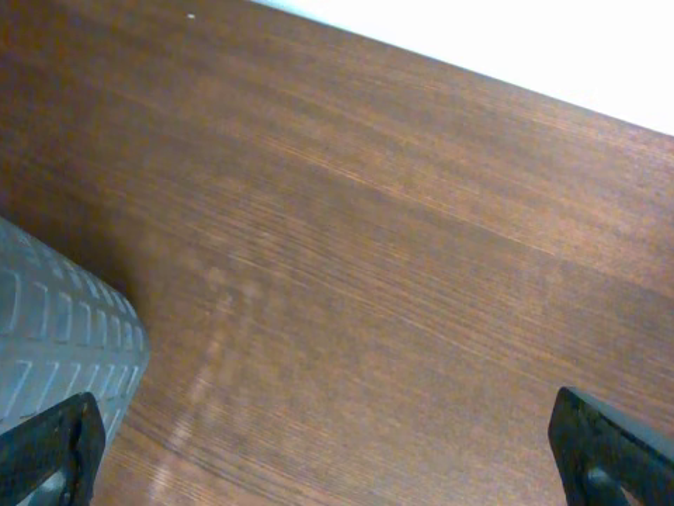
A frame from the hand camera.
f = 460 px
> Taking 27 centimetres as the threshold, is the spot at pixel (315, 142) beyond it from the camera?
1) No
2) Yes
2) Yes
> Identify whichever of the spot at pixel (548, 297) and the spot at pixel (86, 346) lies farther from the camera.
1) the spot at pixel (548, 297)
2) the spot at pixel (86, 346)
1) the spot at pixel (548, 297)
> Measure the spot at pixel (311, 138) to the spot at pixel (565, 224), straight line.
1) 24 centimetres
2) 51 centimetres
1) 24 centimetres
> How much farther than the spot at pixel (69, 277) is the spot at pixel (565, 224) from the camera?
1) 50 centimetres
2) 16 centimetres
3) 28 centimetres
2) 16 centimetres
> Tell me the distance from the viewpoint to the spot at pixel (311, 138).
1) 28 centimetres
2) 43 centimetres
2) 43 centimetres
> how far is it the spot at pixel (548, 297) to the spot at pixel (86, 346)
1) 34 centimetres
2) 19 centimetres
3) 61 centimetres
1) 34 centimetres
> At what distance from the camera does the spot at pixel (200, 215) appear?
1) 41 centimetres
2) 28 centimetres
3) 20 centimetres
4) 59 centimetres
1) 41 centimetres
